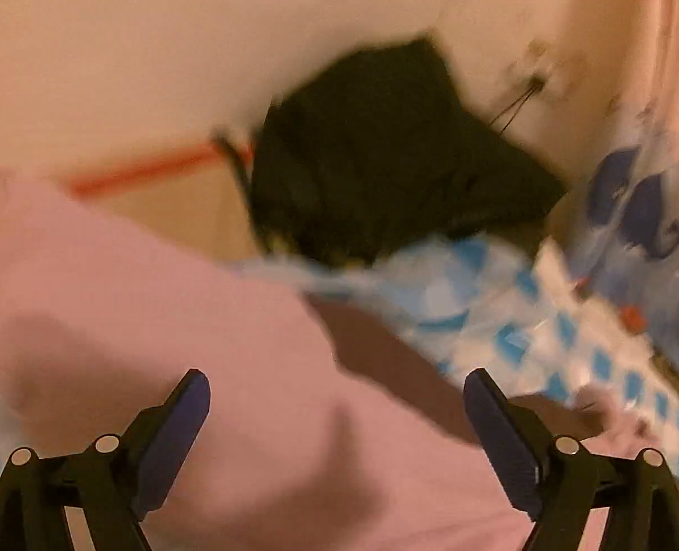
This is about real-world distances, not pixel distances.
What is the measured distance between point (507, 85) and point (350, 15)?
498 mm

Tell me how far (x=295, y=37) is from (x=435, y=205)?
0.888 ft

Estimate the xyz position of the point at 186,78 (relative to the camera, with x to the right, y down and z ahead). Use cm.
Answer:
(-14.1, -18.4, 26.2)

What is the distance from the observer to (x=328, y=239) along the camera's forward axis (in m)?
0.315

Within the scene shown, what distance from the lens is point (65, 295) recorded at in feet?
0.446

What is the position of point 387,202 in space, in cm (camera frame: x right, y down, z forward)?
(5.1, -7.7, 35.9)

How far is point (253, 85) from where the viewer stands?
1.120 ft

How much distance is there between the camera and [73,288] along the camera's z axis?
0.464 feet

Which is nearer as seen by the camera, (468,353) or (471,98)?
(468,353)

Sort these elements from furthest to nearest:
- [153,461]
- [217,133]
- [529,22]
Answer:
[529,22] > [217,133] > [153,461]

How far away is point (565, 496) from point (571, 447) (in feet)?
0.059

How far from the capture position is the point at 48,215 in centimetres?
15.1

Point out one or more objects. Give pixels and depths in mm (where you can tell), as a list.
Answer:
- pink sleeve (141,318)
- black garment (393,155): 352 mm

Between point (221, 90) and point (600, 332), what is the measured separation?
0.663 meters

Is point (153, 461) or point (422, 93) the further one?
point (422, 93)

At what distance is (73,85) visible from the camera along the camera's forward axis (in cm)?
17.2

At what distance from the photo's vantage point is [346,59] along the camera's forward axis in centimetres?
34.2

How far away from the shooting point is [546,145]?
2.298 ft
